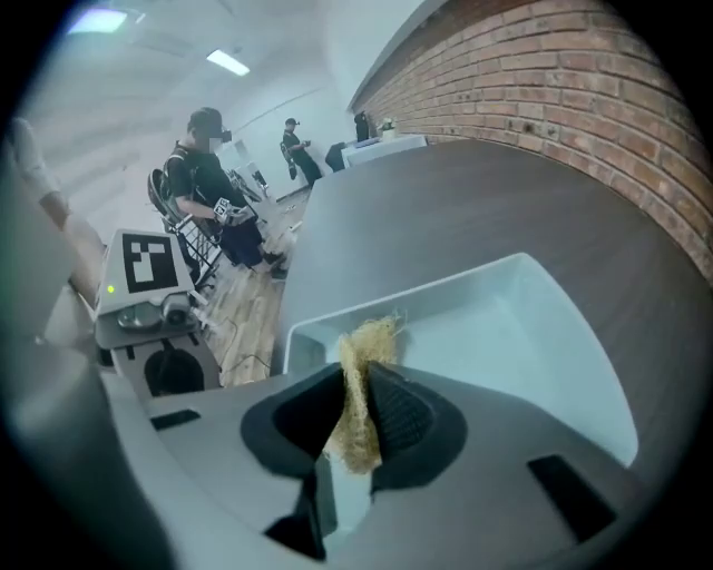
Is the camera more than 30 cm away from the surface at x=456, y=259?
no
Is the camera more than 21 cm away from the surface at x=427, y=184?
yes
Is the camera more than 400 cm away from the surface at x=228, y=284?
no
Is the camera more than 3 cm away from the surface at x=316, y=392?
yes
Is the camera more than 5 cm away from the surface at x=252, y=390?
yes
